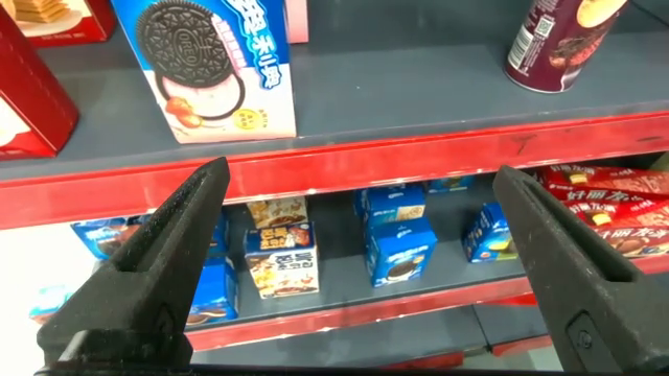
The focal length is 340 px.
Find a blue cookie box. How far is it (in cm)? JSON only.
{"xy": [209, 63], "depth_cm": 22.3}
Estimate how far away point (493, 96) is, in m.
0.32
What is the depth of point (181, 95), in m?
0.24
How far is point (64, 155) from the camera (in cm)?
26.1
